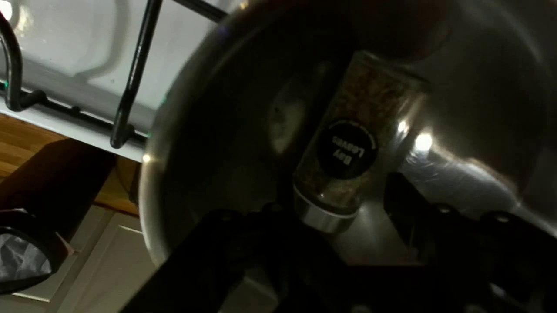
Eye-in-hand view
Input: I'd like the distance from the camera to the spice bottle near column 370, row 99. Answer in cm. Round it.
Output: 15 centimeters.
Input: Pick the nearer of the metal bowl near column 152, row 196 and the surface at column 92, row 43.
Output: That's the metal bowl near column 152, row 196.
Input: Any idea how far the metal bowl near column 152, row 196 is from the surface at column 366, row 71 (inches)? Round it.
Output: Estimated: 4 inches.
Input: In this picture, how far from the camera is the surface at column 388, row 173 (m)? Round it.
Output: It's roughly 0.16 meters from the lens.
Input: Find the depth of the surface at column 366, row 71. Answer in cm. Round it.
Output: Maybe 15 centimeters.
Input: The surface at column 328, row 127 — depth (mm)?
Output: The depth is 157 millimeters.
